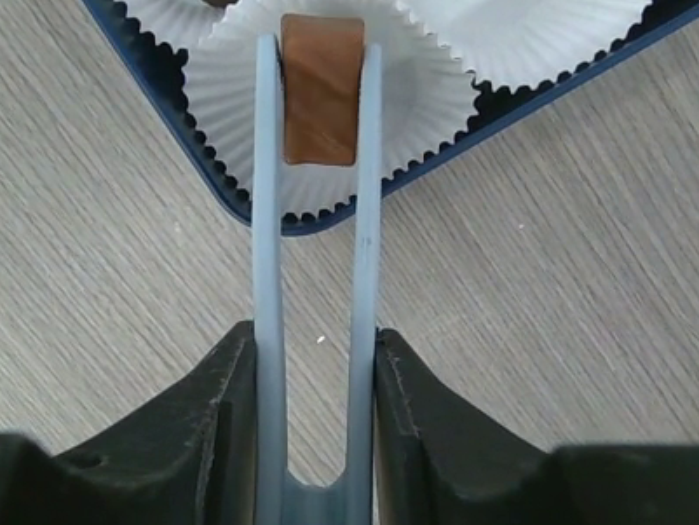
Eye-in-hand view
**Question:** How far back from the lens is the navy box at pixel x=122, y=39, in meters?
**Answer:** around 0.165 m

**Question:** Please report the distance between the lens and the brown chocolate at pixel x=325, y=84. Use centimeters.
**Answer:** around 14.3 cm

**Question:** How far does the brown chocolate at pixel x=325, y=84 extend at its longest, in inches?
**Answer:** around 1.2 in

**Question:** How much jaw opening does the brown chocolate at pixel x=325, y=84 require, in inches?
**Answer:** around 0.6 in

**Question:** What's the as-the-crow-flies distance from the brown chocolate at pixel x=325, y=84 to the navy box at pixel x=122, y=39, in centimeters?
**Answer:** around 5.7 cm

